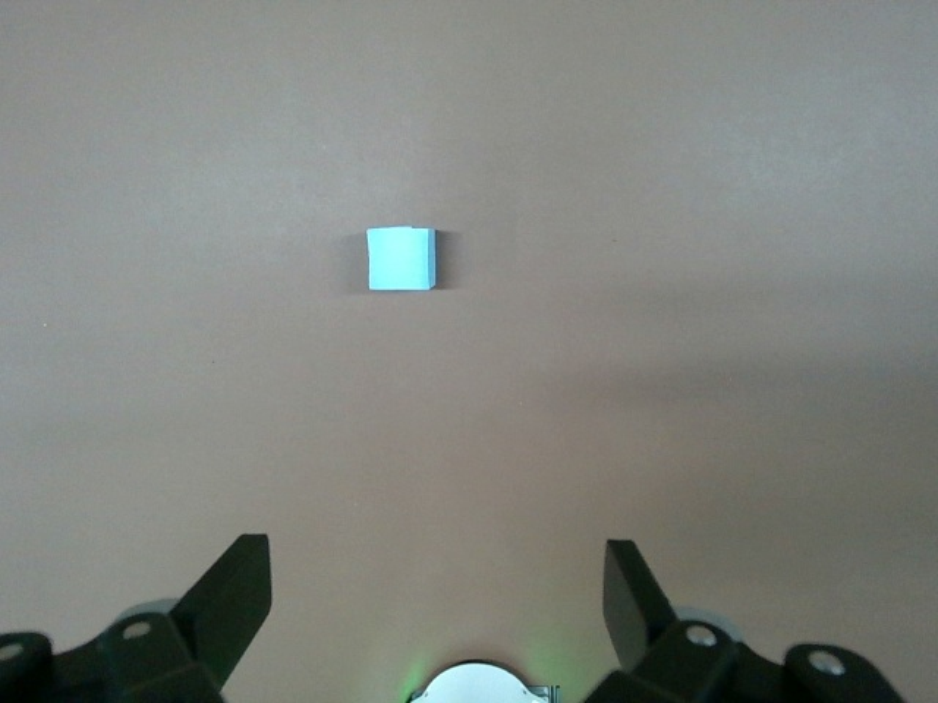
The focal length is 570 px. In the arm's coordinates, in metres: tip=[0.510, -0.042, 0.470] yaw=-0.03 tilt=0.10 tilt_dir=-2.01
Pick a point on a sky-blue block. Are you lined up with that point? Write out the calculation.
Sky-blue block: at (402, 252)
Going straight down, the gripper lands at: (481, 338)
Offset right in the image ~ -0.073 m
Offset up in the image ~ 0.094 m
Image right, in the arm's axes = (cos(yaw), sin(yaw)) = (cos(-0.03), sin(-0.03)) = (1.000, -0.030)
Image up, in the arm's axes = (-sin(yaw), cos(yaw)) = (0.030, 1.000)
Move = offset right * image right + offset up * image up = -0.073 * (1.000, -0.030) + 0.094 * (0.030, 1.000) = (-0.070, 0.096) m
New position = tip + move = (0.510, -0.042) + (-0.070, 0.096) = (0.440, 0.054) m
Length of the move = sqrt((-0.070)**2 + 0.096**2) = 0.119 m
Lined up (within 0.02 m)? 0.119 >= 0.02, so no
